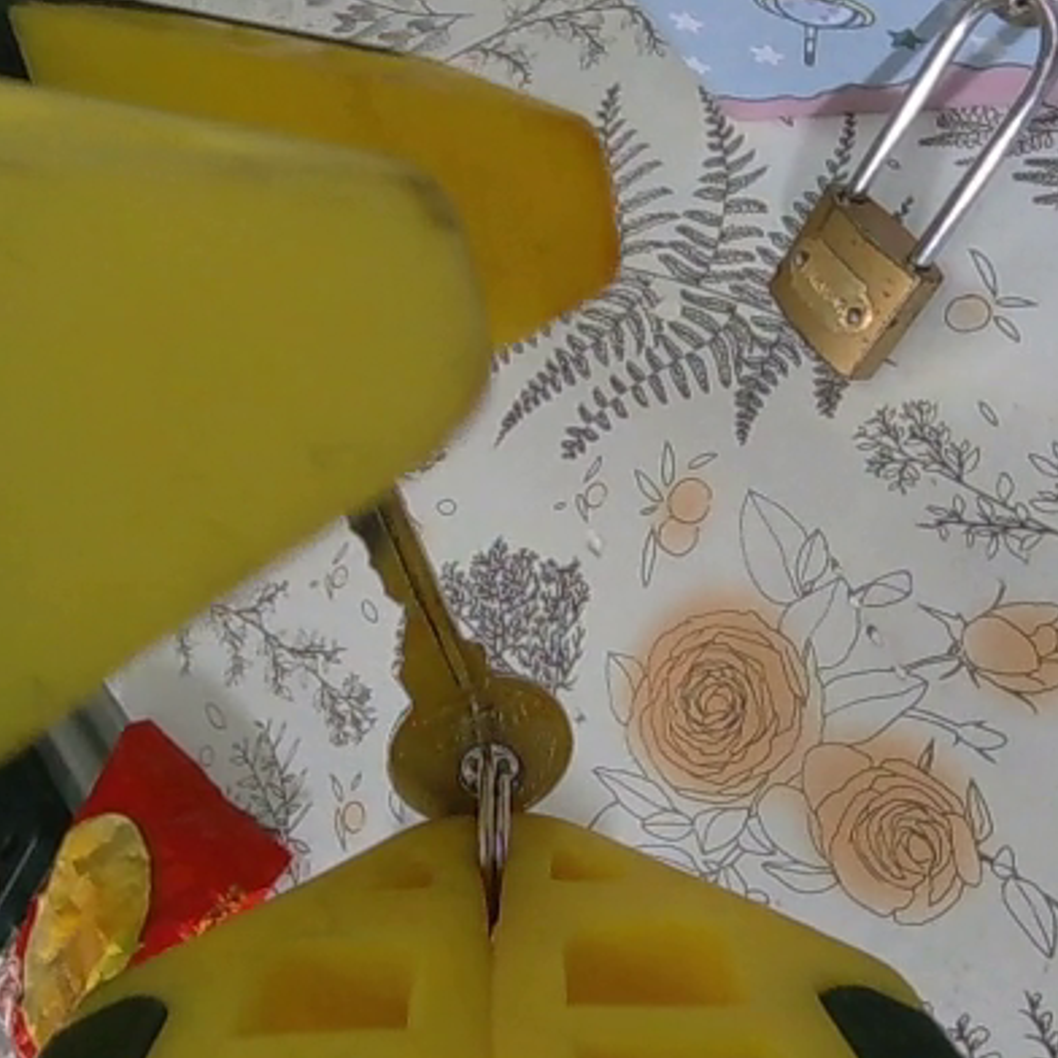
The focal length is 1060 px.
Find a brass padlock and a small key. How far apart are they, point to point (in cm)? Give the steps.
Brass padlock: pixel (856, 276), depth ≈ 20.0 cm
Small key: pixel (465, 708), depth ≈ 9.1 cm
Difference in the image plane ≈ 9.3 cm
Depth difference = 20.0 − 9.1 = 10.9 cm
Distance = √(difference in the image plane² + depth difference²) = √(9.3² + 10.9²) = 14.3 cm
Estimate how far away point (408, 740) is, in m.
0.092
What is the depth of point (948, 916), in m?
0.174
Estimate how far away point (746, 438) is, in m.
0.226
